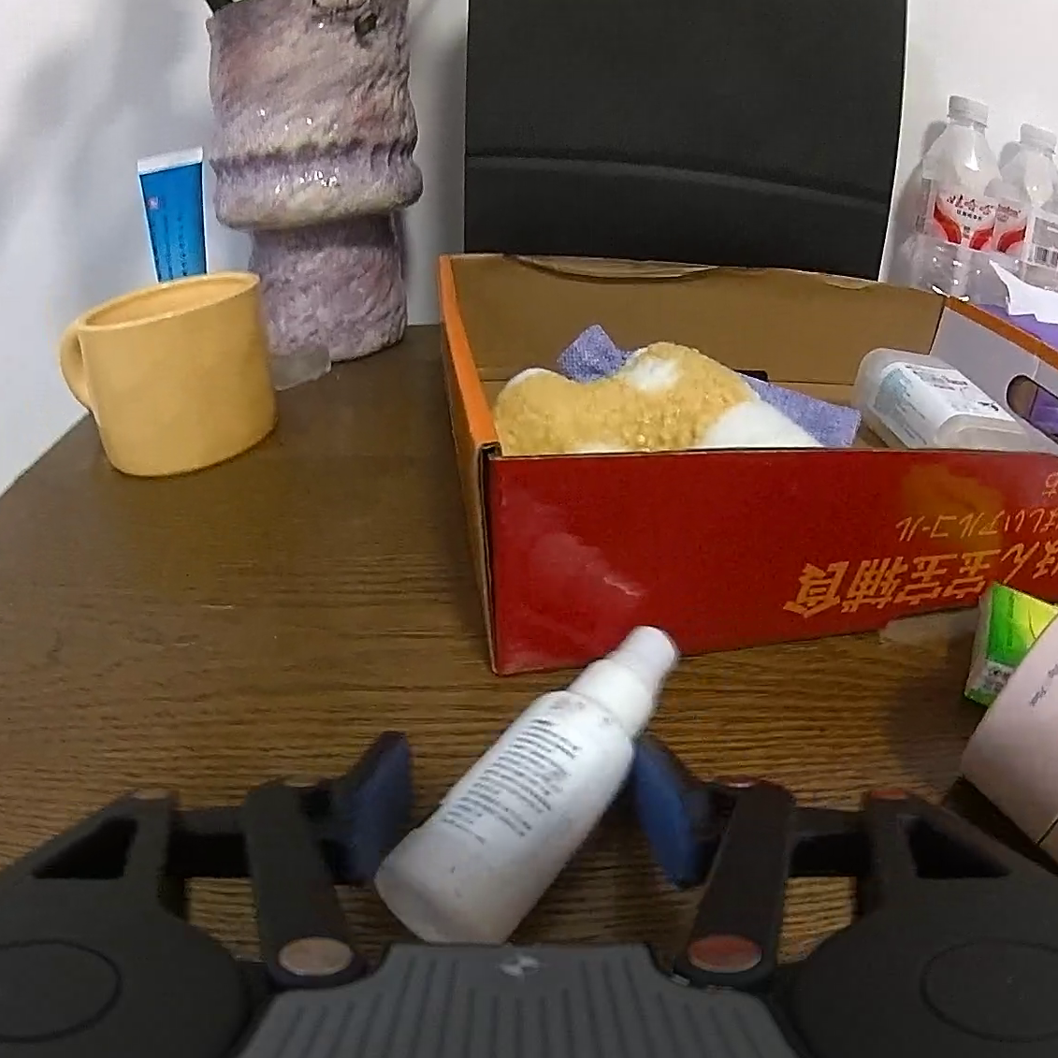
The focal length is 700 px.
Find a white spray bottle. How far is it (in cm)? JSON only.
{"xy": [473, 869], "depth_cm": 11.9}
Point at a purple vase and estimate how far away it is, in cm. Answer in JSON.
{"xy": [312, 155], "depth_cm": 32.8}
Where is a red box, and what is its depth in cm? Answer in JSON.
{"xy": [723, 548], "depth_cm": 17.8}
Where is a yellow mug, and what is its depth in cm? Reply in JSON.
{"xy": [166, 367], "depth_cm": 27.0}
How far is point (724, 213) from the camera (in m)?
0.35
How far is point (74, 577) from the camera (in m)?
0.23
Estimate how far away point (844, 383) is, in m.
0.40
